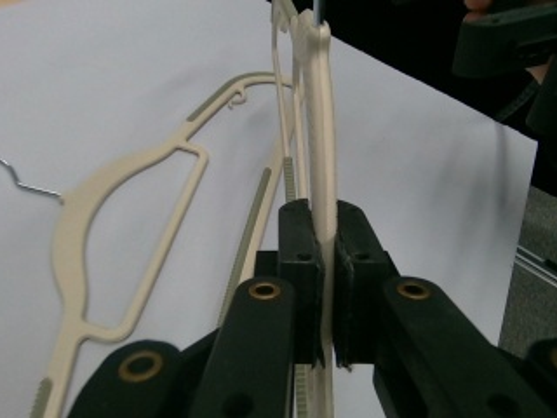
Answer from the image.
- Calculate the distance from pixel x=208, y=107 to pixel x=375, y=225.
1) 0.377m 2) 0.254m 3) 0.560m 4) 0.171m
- 4)
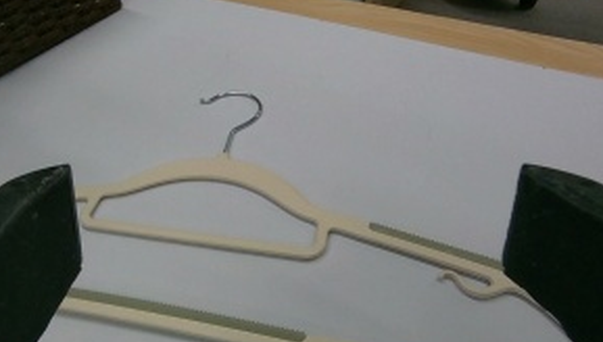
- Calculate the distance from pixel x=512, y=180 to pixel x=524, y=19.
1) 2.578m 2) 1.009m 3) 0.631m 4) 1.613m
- 4)
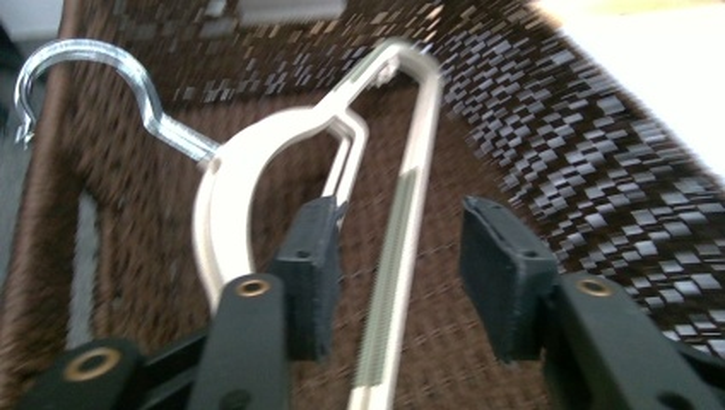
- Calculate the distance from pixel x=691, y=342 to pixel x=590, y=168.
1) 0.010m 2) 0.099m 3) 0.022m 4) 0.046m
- 2)
